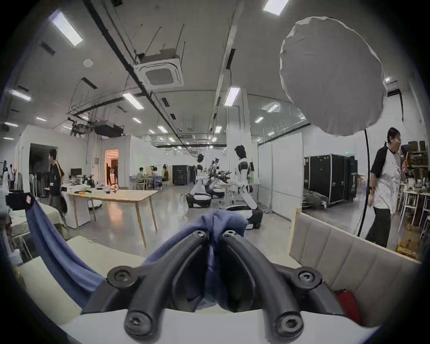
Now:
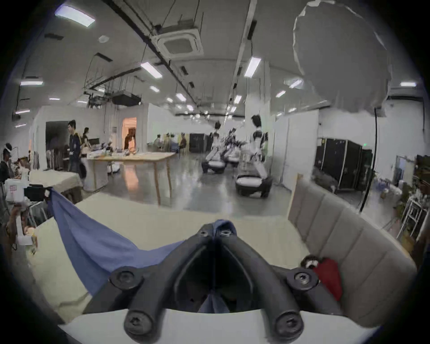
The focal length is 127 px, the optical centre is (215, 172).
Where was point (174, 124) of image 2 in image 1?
[157, 157]
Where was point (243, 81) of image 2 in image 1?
[223, 111]
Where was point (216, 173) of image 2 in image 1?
[203, 206]
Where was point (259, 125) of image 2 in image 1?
[244, 156]
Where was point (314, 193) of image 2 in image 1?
[318, 229]
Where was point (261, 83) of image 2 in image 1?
[240, 111]
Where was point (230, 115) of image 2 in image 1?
[211, 145]
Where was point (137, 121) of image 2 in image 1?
[119, 154]
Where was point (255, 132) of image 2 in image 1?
[240, 164]
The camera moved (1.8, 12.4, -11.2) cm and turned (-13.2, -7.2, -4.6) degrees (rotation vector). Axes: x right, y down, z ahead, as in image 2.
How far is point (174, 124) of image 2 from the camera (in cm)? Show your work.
Match in image 1: (157, 157)
Lens distortion: small
Corrected for the turn = (157, 157) rotated by (13.2, 7.2, 4.6) degrees = (175, 123)
Disparity in x = 175 − 174 = 1 px, too small to triangulate
Depth by eye ≈ 735.1 cm
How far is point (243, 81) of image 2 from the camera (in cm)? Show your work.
Match in image 1: (223, 111)
Lens distortion: too large to triangulate
Depth by eye ≈ 552.4 cm
